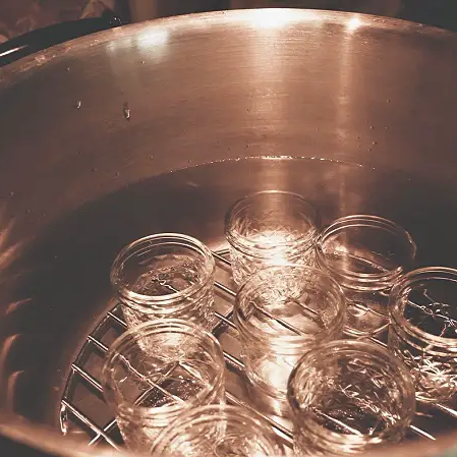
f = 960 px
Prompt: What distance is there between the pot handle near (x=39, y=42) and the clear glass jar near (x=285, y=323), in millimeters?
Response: 233

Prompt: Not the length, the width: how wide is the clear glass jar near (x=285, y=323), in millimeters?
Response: 59

